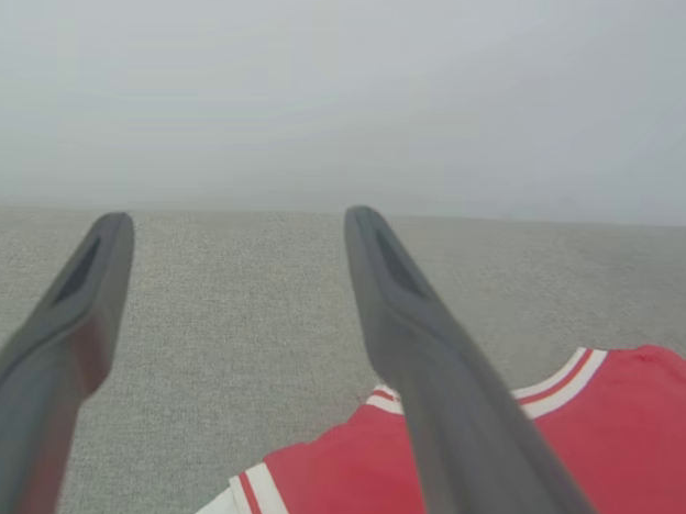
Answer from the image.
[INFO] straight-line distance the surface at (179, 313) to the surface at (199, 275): 1.7 inches
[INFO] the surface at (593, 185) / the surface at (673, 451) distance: 19.3 inches
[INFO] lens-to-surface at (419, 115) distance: 24.3 inches
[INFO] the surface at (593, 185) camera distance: 28.9 inches
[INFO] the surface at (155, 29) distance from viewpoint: 19.4 inches
